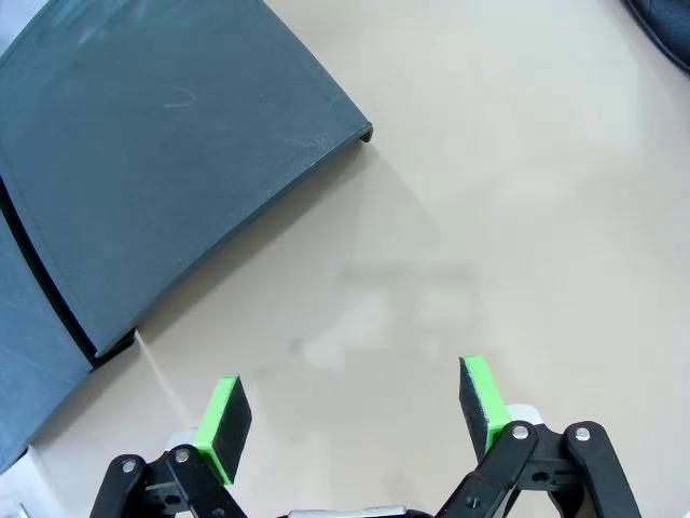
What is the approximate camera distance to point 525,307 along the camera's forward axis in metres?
0.231

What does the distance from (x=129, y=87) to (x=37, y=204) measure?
10.0 cm

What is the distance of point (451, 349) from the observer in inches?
9.28

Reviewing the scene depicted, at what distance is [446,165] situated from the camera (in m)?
0.248

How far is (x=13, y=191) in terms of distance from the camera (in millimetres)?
196

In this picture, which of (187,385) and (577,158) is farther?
(187,385)

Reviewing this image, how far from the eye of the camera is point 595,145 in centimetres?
23.2

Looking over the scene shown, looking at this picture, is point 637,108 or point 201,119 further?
point 637,108

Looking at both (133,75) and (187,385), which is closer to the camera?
(133,75)

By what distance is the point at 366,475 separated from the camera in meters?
0.235

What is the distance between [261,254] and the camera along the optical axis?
261mm

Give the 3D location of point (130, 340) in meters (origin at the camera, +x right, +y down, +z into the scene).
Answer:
(-0.167, 0.058, 0.266)

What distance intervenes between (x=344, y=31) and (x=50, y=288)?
0.938 ft

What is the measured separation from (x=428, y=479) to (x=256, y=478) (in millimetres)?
121

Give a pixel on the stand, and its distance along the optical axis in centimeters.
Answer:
[163,151], 19.6 centimeters

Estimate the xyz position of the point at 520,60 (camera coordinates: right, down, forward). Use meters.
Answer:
(0.129, -0.153, 0.246)

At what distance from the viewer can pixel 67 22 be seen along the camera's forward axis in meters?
0.183

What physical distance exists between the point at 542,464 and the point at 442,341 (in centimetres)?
15.4
